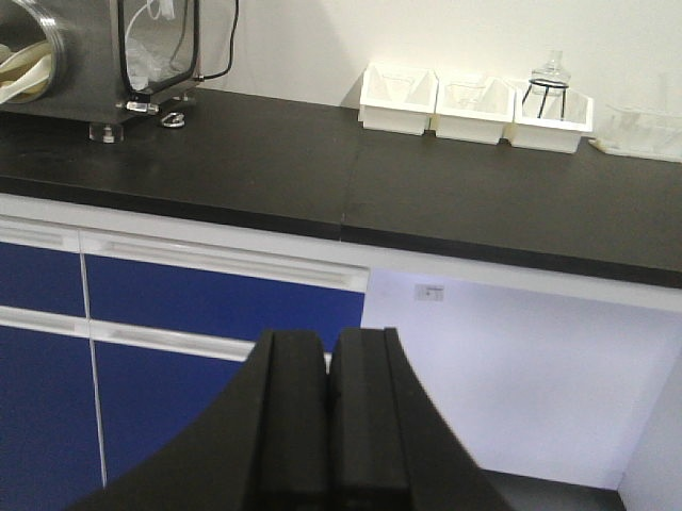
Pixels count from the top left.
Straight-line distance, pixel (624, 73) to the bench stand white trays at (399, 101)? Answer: 22 inches
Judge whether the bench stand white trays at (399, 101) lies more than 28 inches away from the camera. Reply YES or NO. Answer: YES
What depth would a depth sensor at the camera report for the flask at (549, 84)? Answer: 43 inches
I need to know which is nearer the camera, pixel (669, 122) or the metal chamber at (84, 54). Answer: the metal chamber at (84, 54)
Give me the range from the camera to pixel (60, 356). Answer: 32 inches
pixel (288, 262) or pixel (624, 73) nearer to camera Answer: pixel (288, 262)
